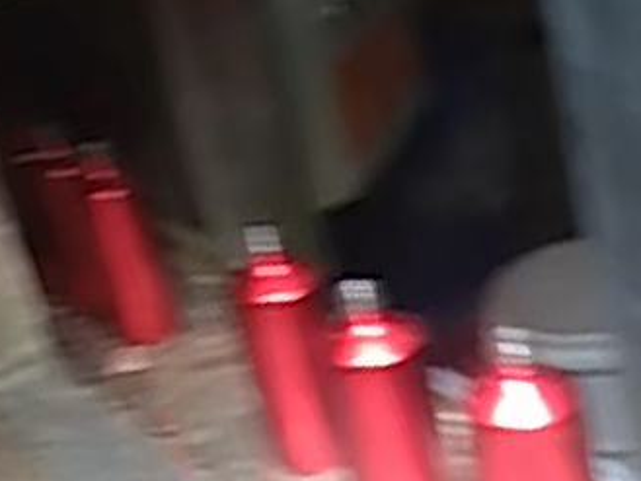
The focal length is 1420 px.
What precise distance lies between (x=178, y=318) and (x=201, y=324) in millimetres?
31

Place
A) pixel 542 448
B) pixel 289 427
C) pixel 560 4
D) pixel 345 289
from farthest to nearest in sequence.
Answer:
pixel 289 427, pixel 345 289, pixel 542 448, pixel 560 4

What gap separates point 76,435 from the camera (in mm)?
1261

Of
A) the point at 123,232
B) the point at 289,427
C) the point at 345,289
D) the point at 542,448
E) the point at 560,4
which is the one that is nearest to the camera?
the point at 560,4

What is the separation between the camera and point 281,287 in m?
1.079

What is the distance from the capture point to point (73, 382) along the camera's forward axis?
1.332 meters

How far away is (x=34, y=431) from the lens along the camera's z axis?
1.278 m

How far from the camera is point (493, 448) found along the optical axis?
2.905 ft

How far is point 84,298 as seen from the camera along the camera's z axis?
4.810ft

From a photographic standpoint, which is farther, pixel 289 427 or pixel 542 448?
pixel 289 427

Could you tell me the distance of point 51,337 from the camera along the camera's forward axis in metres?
1.505

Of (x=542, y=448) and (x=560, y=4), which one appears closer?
(x=560, y=4)

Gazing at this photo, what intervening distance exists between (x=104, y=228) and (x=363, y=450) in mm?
389

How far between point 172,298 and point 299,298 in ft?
1.139

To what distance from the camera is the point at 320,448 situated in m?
1.174

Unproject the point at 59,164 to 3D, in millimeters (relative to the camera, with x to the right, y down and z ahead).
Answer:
(-250, -73, 1391)

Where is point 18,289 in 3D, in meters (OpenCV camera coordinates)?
(-0.291, 0.047, 1.405)

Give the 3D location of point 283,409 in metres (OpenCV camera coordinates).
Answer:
(-0.029, 0.135, 1.143)

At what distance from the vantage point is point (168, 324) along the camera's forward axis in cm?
139.5

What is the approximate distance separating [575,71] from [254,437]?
0.848 m

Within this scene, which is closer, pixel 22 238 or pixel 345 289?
pixel 345 289

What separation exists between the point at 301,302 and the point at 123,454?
9.93 inches

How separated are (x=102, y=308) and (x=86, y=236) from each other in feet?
0.245
